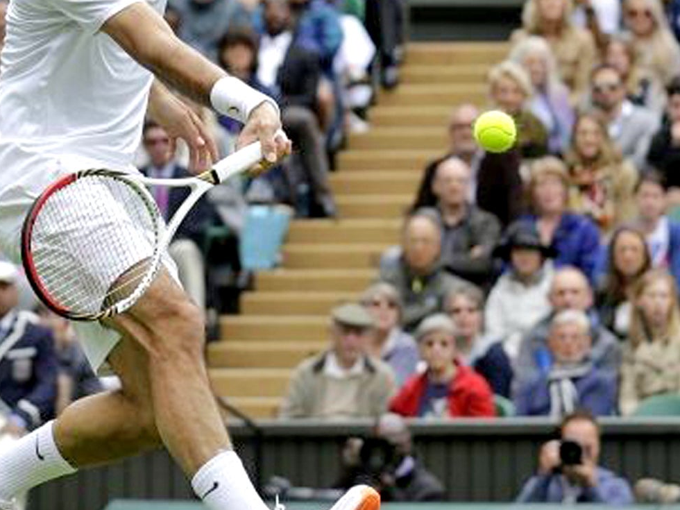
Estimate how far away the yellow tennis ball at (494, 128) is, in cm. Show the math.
Opposite edges: (472, 131), (517, 131)
True size: about 15.9 cm
Size in the image = 517 - 472 = 45 px
Focal length: about 3230 px
Depth = focal length * true size / size in the image = 3230 * 15.9 / 45 = 1141.3 cm
